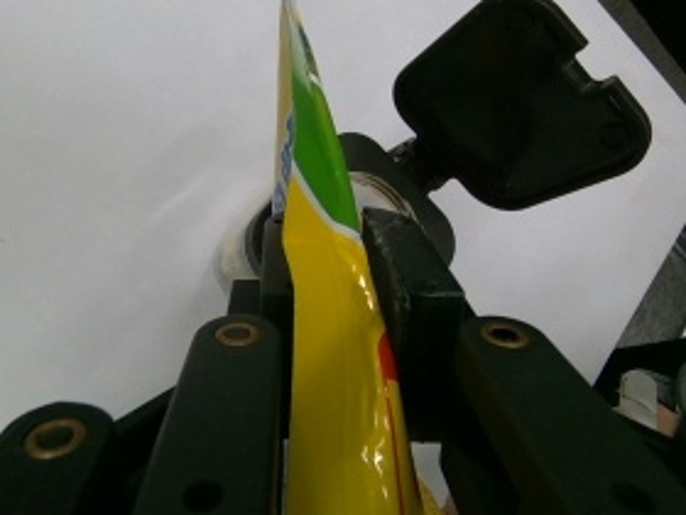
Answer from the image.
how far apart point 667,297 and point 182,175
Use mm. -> 1479 mm
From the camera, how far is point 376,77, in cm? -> 32.5 cm
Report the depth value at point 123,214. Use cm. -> 25.3 cm
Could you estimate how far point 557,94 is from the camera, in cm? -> 17.8 cm
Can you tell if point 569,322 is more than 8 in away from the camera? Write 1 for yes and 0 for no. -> 1
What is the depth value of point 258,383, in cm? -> 6.6 cm
